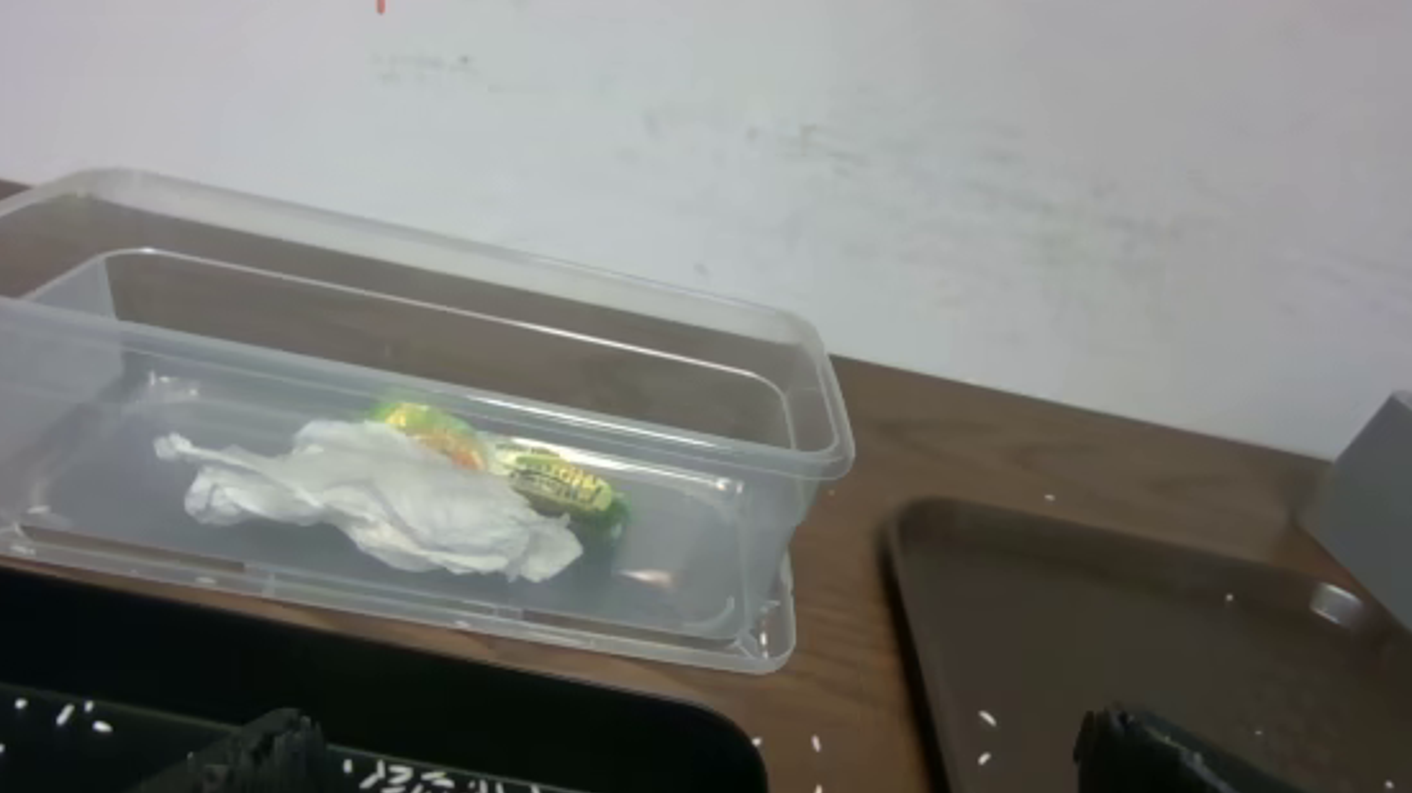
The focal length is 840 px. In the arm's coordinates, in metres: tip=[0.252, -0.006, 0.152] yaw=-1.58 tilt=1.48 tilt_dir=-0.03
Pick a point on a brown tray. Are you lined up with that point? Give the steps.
Brown tray: pixel (1066, 619)
Where the gripper would land if lowered vertically: below the picture
Error right in the picture ≈ 0.224 m
Error up in the picture ≈ 0.241 m
Picture right, in the arm's axes = (cos(yaw), sin(yaw)) = (cos(-1.58), sin(-1.58)) = (-0.009, -1.000)
Picture up, in the arm's axes = (-sin(yaw), cos(yaw)) = (1.000, -0.009)
Move = error right * picture right + error up * picture up = 0.224 * (-0.009, -1.000) + 0.241 * (1.000, -0.009) = (0.239, -0.226) m
Goal = tip + move = (0.252, -0.006) + (0.239, -0.226) = (0.491, -0.232) m
Distance to move = sqrt(0.239^2 + (-0.226)^2) = 0.329 m
Lined up (within 0.02 m)? 0.329 >= 0.02, so no
